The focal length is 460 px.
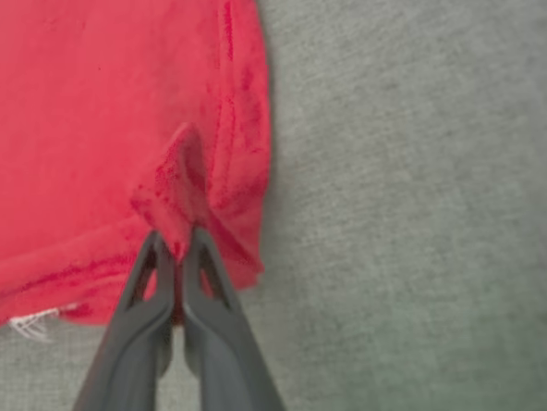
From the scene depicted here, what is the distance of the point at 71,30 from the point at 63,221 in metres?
0.105

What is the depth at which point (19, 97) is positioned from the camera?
0.198 metres

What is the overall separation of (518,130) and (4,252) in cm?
17.1

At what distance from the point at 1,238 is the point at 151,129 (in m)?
0.078

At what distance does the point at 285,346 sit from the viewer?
0.396 feet

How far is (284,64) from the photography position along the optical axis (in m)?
0.154

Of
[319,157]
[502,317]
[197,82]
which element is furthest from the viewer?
[197,82]

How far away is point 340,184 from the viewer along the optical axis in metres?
0.132

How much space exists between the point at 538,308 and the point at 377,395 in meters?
0.040

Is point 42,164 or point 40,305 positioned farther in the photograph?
point 42,164

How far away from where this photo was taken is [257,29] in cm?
16.1

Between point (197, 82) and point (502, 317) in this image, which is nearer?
point (502, 317)

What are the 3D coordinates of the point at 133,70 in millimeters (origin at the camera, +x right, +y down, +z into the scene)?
(-55, -54, 174)

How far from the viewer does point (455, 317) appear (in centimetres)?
11.4

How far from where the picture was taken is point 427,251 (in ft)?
0.397

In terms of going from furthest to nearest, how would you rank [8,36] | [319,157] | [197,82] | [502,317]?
1. [8,36]
2. [197,82]
3. [319,157]
4. [502,317]

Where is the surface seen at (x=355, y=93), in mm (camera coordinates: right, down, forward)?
(23, -33, 142)

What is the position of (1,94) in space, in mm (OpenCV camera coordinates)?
(-135, -56, 204)

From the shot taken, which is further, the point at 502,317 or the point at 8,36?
the point at 8,36

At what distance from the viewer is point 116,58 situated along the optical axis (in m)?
0.182

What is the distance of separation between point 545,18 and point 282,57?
0.071 metres

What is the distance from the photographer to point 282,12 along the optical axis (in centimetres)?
16.3
